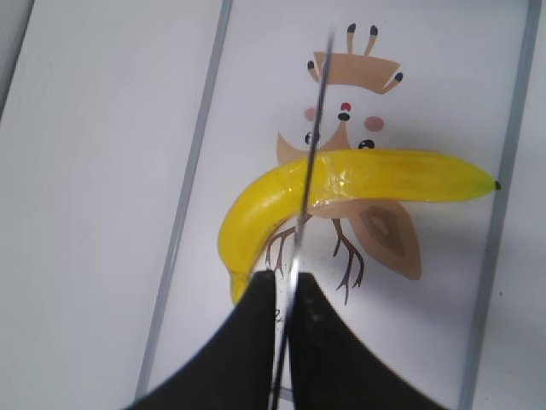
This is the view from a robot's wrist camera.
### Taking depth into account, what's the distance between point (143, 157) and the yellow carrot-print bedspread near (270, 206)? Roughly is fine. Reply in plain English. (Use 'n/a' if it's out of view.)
n/a

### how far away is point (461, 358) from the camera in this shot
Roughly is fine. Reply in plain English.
About 8cm from the camera.

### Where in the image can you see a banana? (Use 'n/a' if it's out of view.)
(358, 181)

